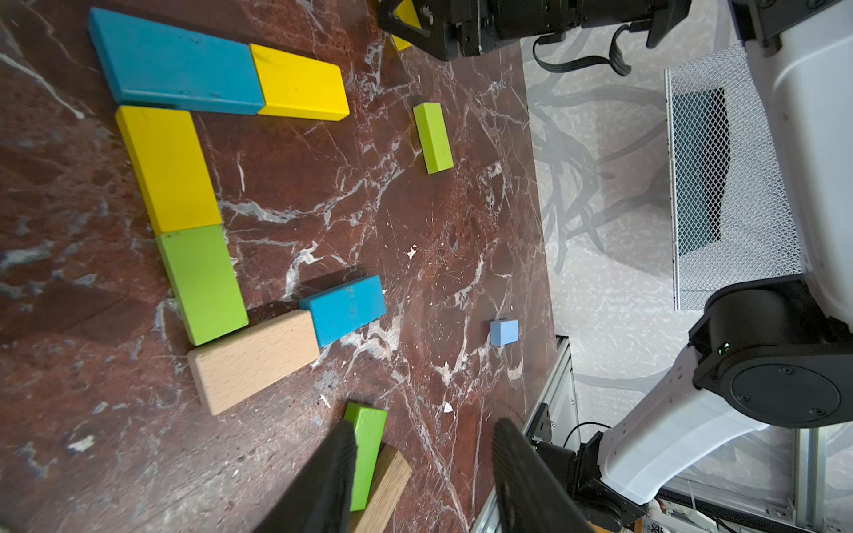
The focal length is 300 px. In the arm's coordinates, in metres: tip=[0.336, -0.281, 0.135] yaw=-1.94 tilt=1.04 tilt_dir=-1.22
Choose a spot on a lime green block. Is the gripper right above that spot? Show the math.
Lime green block: pixel (368, 419)
Where the gripper would land: (267, 384)
Error right in the picture ≈ 0.074 m
Error up in the picture ≈ -0.036 m
Picture right, in the arm's axes = (cos(yaw), sin(yaw)) = (cos(-1.94), sin(-1.94)) = (-0.361, -0.933)
Picture up, in the arm's axes = (-sin(yaw), cos(yaw)) = (0.933, -0.361)
Move = error right · picture right + error up · picture up = 0.074 · (-0.361, -0.933) + (-0.036) · (0.933, -0.361) = (-0.060, -0.056) m
Target = tip + move = (0.336, -0.281) + (-0.060, -0.056) = (0.276, -0.337) m
Length of the move = √((-0.060)² + (-0.056)²) = 0.082 m
Lined up (within 0.02 m)? 0.082 ≥ 0.02, so no
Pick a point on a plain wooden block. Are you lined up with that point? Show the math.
Plain wooden block: pixel (244, 361)
Where the gripper would land: (267, 384)
Error right in the picture ≈ -0.012 m
Error up in the picture ≈ 0.012 m
Picture right, in the arm's axes = (cos(yaw), sin(yaw)) = (cos(-1.94), sin(-1.94)) = (-0.361, -0.933)
Picture up, in the arm's axes = (-sin(yaw), cos(yaw)) = (0.933, -0.361)
Move = error right · picture right + error up · picture up = -0.012 · (-0.361, -0.933) + 0.012 · (0.933, -0.361) = (0.016, 0.007) m
Target = tip + move = (0.336, -0.281) + (0.016, 0.007) = (0.352, -0.274) m
Length of the move = √(0.016² + 0.007²) = 0.017 m
Lined up (within 0.02 m)? 0.017 < 0.02, so yes
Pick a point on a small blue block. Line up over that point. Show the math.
Small blue block: pixel (348, 306)
Where the gripper would land: (267, 384)
Error right in the picture ≈ 0.050 m
Error up in the picture ≈ 0.039 m
Picture right, in the arm's axes = (cos(yaw), sin(yaw)) = (cos(-1.94), sin(-1.94)) = (-0.361, -0.933)
Picture up, in the arm's axes = (-sin(yaw), cos(yaw)) = (0.933, -0.361)
Move = error right · picture right + error up · picture up = 0.050 · (-0.361, -0.933) + 0.039 · (0.933, -0.361) = (0.018, -0.061) m
Target = tip + move = (0.336, -0.281) + (0.018, -0.061) = (0.354, -0.342) m
Length of the move = √(0.018² + (-0.061)²) = 0.064 m
Lined up already (within 0.02 m)? 0.064 ≥ 0.02, so no
